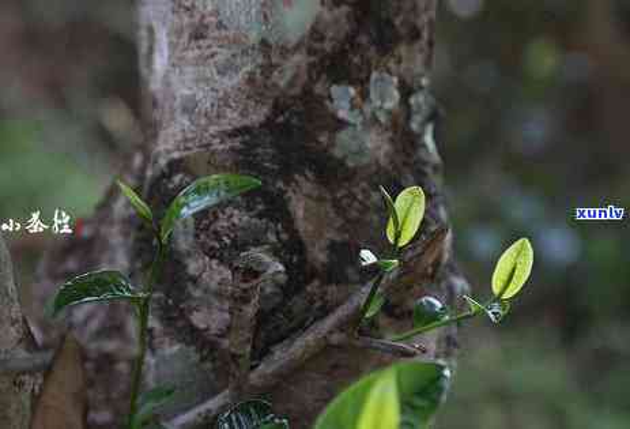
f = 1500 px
**Question:** What length does the thin twig at column 376, row 345 have? No need to be exact. Reply in plain English.
**Answer:** 41 mm end to end.

**Question:** Estimate how far from the lens the thin twig at column 376, row 345 is. No need to be exact. Reply in plain English.
**Answer:** Roughly 628 mm from the viewpoint.

**Question:** Width across the thin twig at column 376, row 345, please. No need to be exact. Reply in plain English.
**Answer:** That'd be about 5 mm.

**Question:** How far into the scene is the green leaf at column 204, row 198, counting from the camera? No need to be exact. Reply in plain English.
**Answer:** Around 604 mm.

